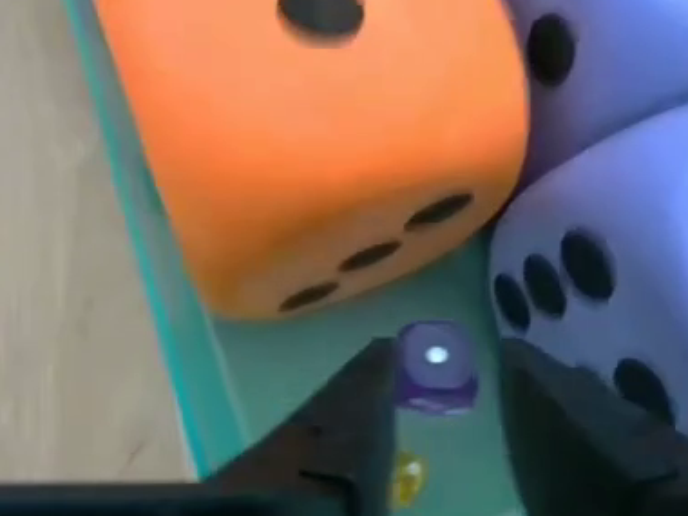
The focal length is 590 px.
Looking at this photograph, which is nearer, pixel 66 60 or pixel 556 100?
pixel 556 100

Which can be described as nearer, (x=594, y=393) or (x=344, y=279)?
(x=594, y=393)

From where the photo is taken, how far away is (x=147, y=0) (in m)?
0.115

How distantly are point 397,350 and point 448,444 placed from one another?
0.074 meters

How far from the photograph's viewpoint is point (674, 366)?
0.105 metres

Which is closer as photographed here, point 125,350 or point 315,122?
point 315,122

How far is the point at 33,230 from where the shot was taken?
6.92 inches

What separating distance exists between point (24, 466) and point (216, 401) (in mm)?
48

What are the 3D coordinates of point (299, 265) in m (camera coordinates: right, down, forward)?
(-0.009, 0.002, 0.129)

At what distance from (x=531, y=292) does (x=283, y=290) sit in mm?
60

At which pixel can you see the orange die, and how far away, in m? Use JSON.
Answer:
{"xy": [305, 114], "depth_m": 0.108}

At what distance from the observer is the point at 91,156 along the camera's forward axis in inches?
7.35

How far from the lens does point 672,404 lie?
10.7 cm

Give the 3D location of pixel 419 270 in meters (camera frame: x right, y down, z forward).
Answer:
(0.024, 0.004, 0.184)

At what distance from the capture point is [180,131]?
10.9 centimetres

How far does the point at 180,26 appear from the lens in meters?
0.113

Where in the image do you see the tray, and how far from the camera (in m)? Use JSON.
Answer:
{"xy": [286, 364], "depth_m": 0.169}

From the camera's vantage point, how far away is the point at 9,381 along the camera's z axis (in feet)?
0.523
